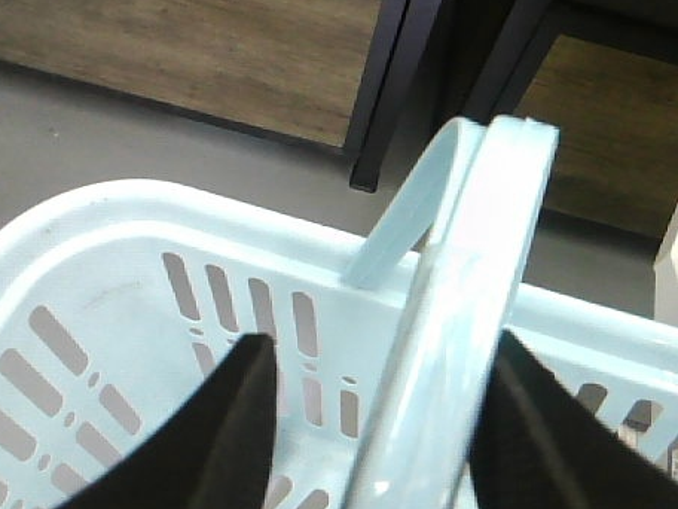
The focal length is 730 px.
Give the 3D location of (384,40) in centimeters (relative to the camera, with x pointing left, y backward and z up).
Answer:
(-6.2, -99.0, 29.3)

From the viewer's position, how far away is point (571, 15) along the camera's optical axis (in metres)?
0.865

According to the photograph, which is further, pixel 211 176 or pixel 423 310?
pixel 211 176

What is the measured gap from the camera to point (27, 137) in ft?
4.252

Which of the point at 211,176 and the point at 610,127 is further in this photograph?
the point at 211,176

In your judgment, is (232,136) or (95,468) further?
(232,136)

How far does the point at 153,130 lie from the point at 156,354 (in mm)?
1078

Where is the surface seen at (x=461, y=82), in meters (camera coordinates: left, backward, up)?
(-0.194, -1.140, 0.272)

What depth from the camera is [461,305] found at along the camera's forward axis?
11.1 cm

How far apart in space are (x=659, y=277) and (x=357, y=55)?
2.111 feet

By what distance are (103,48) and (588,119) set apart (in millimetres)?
735

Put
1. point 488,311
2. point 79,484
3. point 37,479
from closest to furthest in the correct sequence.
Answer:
point 488,311
point 37,479
point 79,484

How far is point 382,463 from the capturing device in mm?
103

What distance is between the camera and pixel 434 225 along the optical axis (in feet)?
0.385

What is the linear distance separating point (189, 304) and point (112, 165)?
1.061 m

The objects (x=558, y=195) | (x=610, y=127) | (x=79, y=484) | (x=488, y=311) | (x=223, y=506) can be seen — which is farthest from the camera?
(x=558, y=195)

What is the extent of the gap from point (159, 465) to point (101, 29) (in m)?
1.121

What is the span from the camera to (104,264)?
26.9 centimetres

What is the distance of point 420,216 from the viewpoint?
0.192 meters

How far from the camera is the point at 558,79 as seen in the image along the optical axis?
0.967 m

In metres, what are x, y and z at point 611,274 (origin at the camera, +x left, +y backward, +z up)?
(-0.503, -1.346, -0.037)

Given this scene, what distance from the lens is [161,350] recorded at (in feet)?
1.075

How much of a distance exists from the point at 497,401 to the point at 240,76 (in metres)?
1.081
